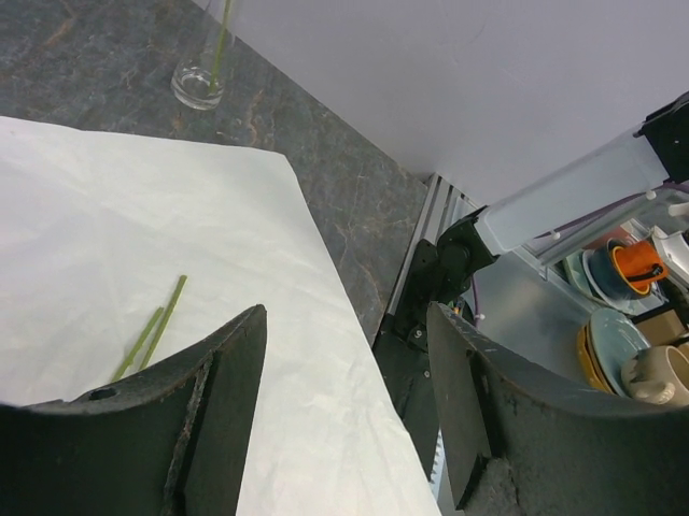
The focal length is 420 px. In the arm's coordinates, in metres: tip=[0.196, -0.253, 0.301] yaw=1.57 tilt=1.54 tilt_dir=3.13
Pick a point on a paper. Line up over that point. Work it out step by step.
Paper: pixel (109, 215)
Where the gripper would land: (180, 467)
Offset right in the picture ≈ -0.127 m
Offset up in the picture ≈ 0.223 m
Picture right, in the arm's axes = (cos(yaw), sin(yaw)) = (cos(1.57), sin(1.57)) = (0.001, 1.000)
Picture up, in the arm's axes = (-sin(yaw), cos(yaw)) = (-1.000, 0.001)
Move = offset right * picture right + offset up * picture up = -0.127 * (0.001, 1.000) + 0.223 * (-1.000, 0.001) = (-0.223, -0.127) m
Target = tip + move = (0.196, -0.253) + (-0.223, -0.127) = (-0.027, -0.380) m
Distance to move = sqrt((-0.223)^2 + (-0.127)^2) = 0.257 m
Lined up before the move (within 0.02 m)? 0.257 >= 0.02, so no
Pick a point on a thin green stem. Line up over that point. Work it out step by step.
Thin green stem: pixel (183, 278)
Where the gripper would land: (180, 467)
Offset right in the picture ≈ -0.039 m
Offset up in the picture ≈ 0.177 m
Picture right, in the arm's axes = (cos(yaw), sin(yaw)) = (cos(1.57), sin(1.57)) = (0.001, 1.000)
Picture up, in the arm's axes = (-sin(yaw), cos(yaw)) = (-1.000, 0.001)
Move = offset right * picture right + offset up * picture up = -0.039 * (0.001, 1.000) + 0.177 * (-1.000, 0.001) = (-0.177, -0.039) m
Target = tip + move = (0.196, -0.253) + (-0.177, -0.039) = (0.019, -0.292) m
Distance to move = sqrt((-0.177)^2 + (-0.039)^2) = 0.181 m
Lined up before the move (within 0.02 m)? 0.181 >= 0.02, so no
